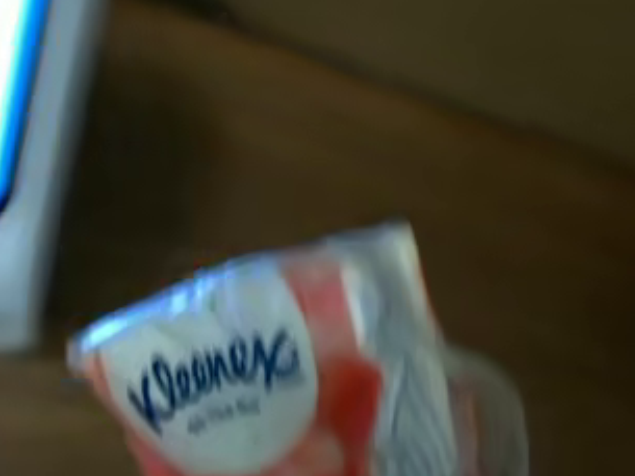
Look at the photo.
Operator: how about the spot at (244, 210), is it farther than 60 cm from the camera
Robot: No.
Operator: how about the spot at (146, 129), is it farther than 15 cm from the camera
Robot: Yes.
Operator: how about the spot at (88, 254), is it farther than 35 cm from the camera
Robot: No.
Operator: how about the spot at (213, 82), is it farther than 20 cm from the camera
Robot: Yes.
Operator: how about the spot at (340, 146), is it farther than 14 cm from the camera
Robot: Yes.
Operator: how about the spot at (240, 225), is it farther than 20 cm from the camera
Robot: Yes.
